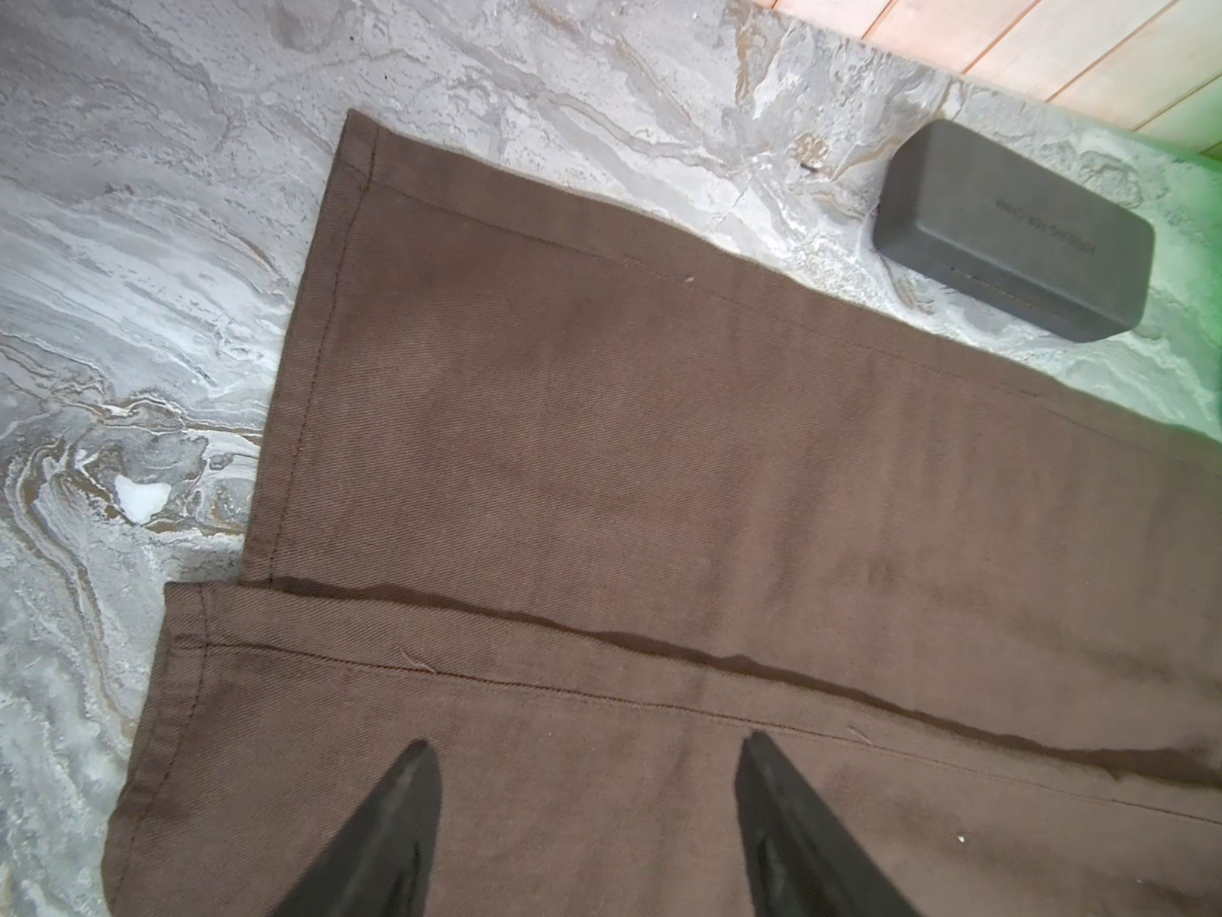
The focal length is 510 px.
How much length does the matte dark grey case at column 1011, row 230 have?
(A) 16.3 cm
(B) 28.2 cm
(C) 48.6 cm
A
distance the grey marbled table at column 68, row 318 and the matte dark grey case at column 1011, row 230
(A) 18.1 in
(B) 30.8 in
A
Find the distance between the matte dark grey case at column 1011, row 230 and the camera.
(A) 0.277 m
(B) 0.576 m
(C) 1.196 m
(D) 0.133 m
A
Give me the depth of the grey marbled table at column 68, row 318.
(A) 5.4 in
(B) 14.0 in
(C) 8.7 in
C
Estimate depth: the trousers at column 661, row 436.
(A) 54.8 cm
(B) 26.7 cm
B
